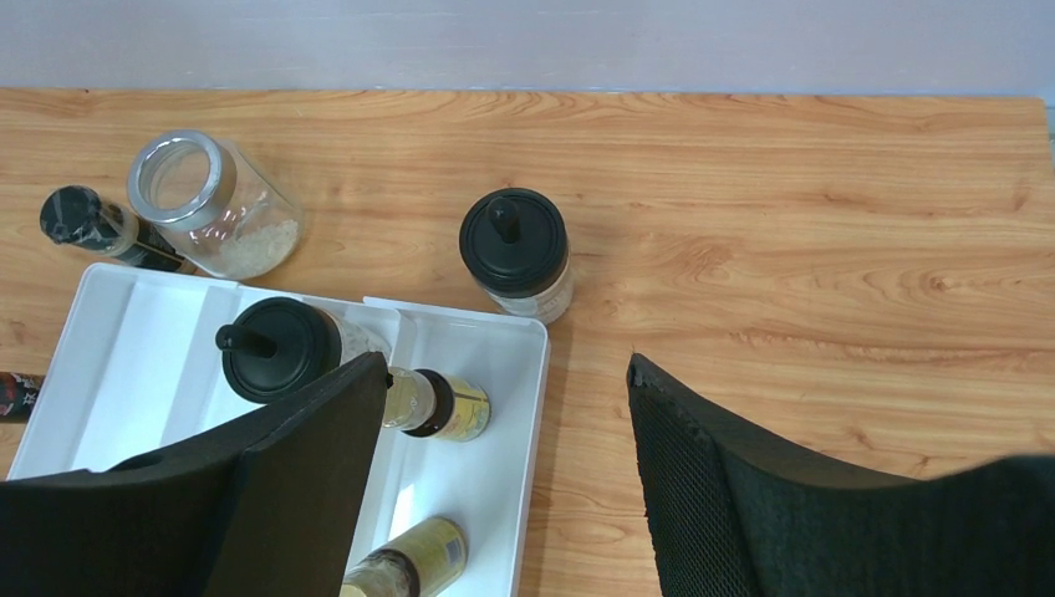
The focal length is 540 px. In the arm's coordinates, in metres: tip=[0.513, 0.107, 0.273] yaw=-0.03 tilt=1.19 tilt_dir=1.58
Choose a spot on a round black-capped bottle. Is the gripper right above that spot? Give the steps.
Round black-capped bottle: at (514, 235)
Where the gripper would land: (556, 431)
Offset right in the picture ≈ -0.014 m
Offset up in the picture ≈ 0.096 m
Picture right, in the arm's axes = (cos(yaw), sin(yaw)) = (cos(-0.03), sin(-0.03)) = (1.000, -0.030)
Picture up, in the arm's axes = (-sin(yaw), cos(yaw)) = (0.030, 1.000)
Move = offset right * picture right + offset up * picture up = -0.014 * (1.000, -0.030) + 0.096 * (0.030, 1.000) = (-0.011, 0.096) m
Goal = tip + move = (0.513, 0.107) + (-0.011, 0.096) = (0.502, 0.203) m
Distance to move = sqrt((-0.011)^2 + 0.096^2) = 0.097 m
Lined up (within 0.02 m)? 0.097 >= 0.02, so no
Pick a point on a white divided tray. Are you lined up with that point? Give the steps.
White divided tray: at (137, 392)
Where the gripper would land: (556, 431)
Offset right in the picture ≈ -0.336 m
Offset up in the picture ≈ 0.033 m
Picture right, in the arm's axes = (cos(yaw), sin(yaw)) = (cos(-0.03), sin(-0.03)) = (1.000, -0.030)
Picture up, in the arm's axes = (-sin(yaw), cos(yaw)) = (0.030, 1.000)
Move = offset right * picture right + offset up * picture up = -0.336 * (1.000, -0.030) + 0.033 * (0.030, 1.000) = (-0.335, 0.043) m
Goal = tip + move = (0.513, 0.107) + (-0.335, 0.043) = (0.178, 0.150) m
Distance to move = sqrt((-0.335)^2 + 0.043^2) = 0.338 m
Lined up (within 0.02 m)? 0.338 >= 0.02, so no
